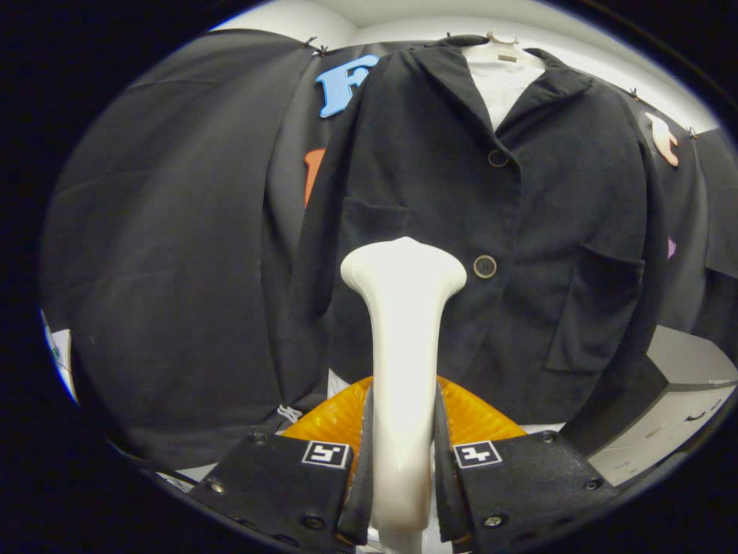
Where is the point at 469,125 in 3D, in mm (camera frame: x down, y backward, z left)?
(-179, -190, -93)

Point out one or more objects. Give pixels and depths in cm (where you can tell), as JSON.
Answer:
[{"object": "dark button-front jacket", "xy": [563, 192], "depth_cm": 16.6}, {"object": "pale hanger", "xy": [501, 48]}, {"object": "white inner shirt", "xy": [505, 88]}, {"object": "white garment steamer", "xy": [403, 338], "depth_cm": 12.8}]

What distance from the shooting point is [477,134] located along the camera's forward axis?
189 mm

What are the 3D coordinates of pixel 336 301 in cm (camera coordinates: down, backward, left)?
(3.2, -28.4, 3.8)

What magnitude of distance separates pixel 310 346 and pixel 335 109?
3.389 ft

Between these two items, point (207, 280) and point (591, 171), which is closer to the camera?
point (591, 171)

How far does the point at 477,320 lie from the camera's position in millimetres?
214

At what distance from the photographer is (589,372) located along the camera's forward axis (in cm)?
16.6

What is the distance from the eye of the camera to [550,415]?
183 mm

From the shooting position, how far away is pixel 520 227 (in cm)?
19.0

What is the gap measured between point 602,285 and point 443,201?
7.37 inches

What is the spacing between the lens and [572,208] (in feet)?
0.537

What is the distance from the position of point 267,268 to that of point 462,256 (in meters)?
0.788

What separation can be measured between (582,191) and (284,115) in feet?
3.051

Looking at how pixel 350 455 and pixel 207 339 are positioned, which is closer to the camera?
pixel 350 455

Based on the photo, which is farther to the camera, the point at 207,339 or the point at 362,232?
the point at 207,339

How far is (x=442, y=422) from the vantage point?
0.087m

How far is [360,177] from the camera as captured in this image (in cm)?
25.7
